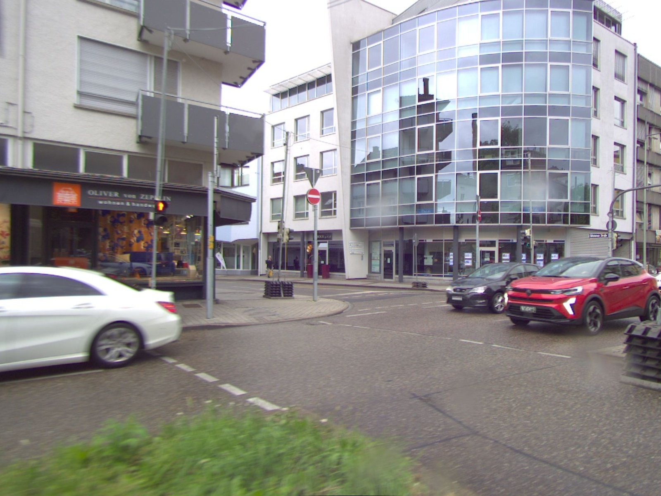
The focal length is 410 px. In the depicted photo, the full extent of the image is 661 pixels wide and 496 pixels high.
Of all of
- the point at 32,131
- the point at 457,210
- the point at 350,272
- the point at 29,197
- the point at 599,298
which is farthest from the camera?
the point at 350,272

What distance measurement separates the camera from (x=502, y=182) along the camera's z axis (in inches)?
923

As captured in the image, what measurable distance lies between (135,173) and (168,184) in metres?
2.53

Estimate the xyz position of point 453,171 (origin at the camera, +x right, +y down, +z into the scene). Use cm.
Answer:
(742, -443, 2420)

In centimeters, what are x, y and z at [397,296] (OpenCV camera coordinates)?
(273, 189, 1637)

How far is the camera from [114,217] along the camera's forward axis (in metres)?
14.3

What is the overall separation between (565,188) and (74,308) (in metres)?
24.6

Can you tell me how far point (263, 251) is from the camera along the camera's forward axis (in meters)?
36.0

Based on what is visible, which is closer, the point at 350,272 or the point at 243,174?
the point at 350,272

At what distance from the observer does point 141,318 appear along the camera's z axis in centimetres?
601

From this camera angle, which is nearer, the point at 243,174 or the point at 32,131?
the point at 32,131

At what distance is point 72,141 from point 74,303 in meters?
7.63

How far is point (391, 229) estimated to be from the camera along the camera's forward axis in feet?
91.3

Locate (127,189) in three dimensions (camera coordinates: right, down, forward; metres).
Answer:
(-4.84, -1.35, 10.01)

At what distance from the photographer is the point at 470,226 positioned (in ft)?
81.2

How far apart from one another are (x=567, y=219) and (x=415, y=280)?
9490 mm

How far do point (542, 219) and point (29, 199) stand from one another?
23327 millimetres

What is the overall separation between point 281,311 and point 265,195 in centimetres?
2472

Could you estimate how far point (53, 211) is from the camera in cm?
1529

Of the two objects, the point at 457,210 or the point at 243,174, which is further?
the point at 243,174

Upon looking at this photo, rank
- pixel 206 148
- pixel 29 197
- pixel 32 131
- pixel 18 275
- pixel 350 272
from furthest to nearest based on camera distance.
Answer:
pixel 350 272 > pixel 206 148 > pixel 32 131 > pixel 29 197 > pixel 18 275

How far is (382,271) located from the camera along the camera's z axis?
28506 millimetres

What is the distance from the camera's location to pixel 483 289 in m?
11.5
